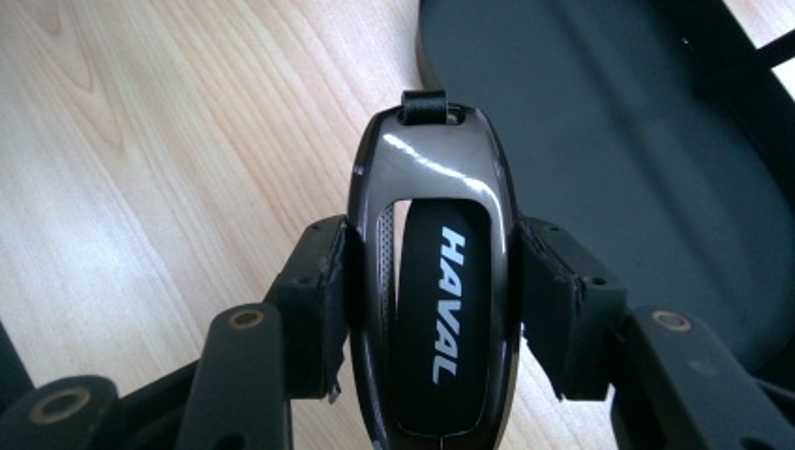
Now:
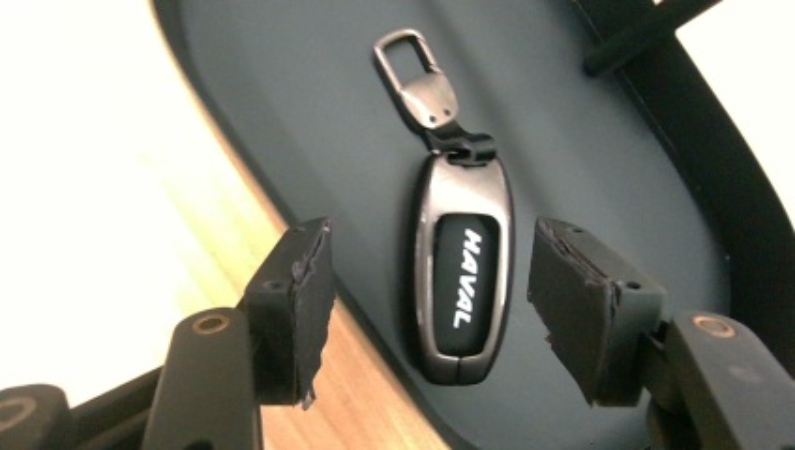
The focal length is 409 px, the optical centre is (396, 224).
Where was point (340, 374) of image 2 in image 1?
hidden
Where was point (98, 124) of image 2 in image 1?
[362, 122]
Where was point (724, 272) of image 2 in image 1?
out of view
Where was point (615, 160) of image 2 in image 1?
[718, 161]
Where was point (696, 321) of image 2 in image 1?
on the gripper
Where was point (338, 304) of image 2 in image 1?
hidden
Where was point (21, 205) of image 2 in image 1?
[313, 172]
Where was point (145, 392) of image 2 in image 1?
on the gripper
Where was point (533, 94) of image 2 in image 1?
[656, 112]
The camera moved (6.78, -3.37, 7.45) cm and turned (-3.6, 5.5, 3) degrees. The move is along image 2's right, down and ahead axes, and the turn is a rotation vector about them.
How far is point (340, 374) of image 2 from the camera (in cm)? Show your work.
Same point in image 1: hidden, so can't triangulate
Depth ~ 16.1 cm
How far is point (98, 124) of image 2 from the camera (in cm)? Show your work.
Same point in image 1: (362, 122)
Lens distortion: small
Corrected for the turn = (362, 122) rotated by (3.6, -5.5, -3) degrees = (315, 96)
Disparity in x = 315 - 98 = 217 px
Pixels from centre = 315 - 396 = -81 px
Depth = (focal length * move right - pixels from centre * move ahead) / disparity = (409 * 6.78 - (-81) * 7.45) / 217 = (2773.02 - (-603.45)) / 217 = 3376.47 / 217 = 15.6 cm
